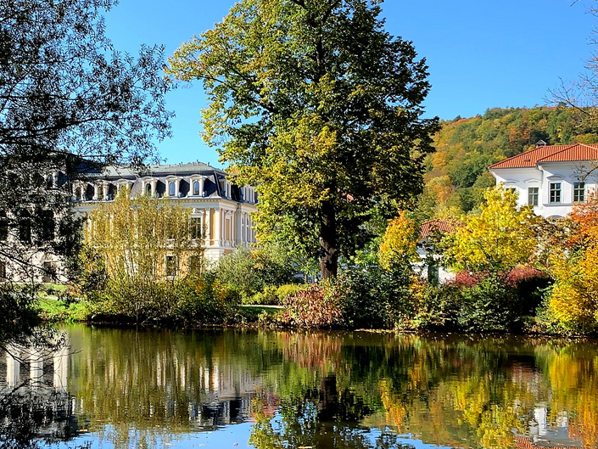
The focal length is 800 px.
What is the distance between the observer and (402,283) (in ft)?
112

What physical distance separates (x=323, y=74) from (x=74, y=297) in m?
18.0

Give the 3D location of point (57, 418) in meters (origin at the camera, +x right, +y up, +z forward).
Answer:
(-4.07, -3.25, 13.00)

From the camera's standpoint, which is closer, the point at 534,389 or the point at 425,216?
the point at 534,389

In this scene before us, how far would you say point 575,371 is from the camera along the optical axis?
19.8 meters

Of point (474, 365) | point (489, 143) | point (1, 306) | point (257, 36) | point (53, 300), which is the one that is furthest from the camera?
point (489, 143)

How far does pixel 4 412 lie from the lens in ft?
43.5

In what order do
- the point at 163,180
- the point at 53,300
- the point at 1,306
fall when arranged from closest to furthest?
the point at 1,306 → the point at 53,300 → the point at 163,180

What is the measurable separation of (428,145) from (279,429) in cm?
2152

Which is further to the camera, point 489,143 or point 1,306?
point 489,143

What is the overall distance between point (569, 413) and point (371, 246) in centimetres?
2636

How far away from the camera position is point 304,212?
32479 millimetres

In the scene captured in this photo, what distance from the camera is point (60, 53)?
14.7 metres

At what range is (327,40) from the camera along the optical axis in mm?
31775

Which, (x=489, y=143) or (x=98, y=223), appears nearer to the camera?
(x=98, y=223)

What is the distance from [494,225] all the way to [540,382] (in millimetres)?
15748

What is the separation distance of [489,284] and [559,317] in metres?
3.34

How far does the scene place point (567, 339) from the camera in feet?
94.4

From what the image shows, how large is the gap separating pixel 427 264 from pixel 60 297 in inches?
861

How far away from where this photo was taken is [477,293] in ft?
106

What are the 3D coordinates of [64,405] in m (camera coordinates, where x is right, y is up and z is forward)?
(-4.37, -3.36, 14.40)

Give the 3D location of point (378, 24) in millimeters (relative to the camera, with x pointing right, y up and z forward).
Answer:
(3032, 7679, 32435)

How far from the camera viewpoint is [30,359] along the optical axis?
2109 cm
